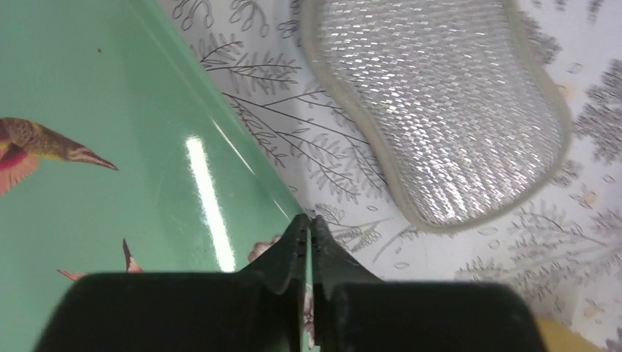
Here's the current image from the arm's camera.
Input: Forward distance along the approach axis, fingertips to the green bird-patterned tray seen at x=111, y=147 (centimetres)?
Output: 2.3 centimeters
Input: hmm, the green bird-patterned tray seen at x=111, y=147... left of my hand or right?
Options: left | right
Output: left
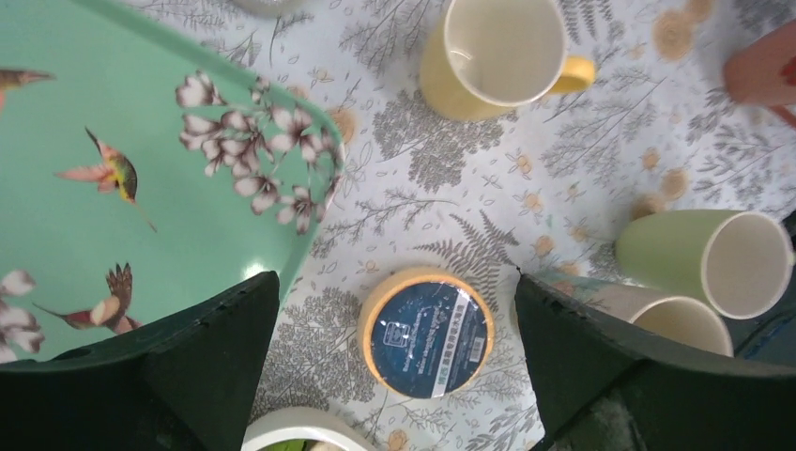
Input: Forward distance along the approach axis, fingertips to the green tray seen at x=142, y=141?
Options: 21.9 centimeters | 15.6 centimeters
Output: 15.6 centimeters
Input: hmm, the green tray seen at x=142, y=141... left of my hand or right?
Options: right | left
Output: left
